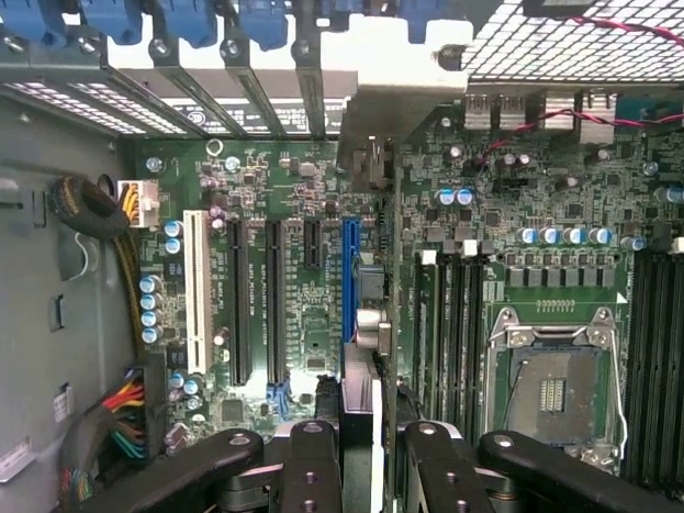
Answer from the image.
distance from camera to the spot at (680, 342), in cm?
24.3cm
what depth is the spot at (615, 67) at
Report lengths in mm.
179mm
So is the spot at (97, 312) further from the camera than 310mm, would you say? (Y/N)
N
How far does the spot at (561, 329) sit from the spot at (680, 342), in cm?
7.1cm
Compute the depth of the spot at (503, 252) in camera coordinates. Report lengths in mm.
239mm
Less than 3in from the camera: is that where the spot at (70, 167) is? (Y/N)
N
